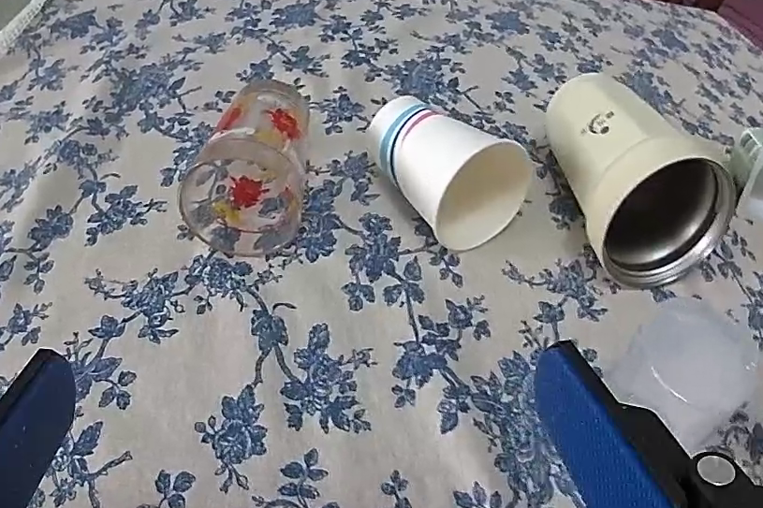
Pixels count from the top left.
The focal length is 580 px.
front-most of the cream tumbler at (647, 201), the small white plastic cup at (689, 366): The small white plastic cup
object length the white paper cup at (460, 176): 10 centimeters
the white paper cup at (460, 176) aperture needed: 6 centimeters
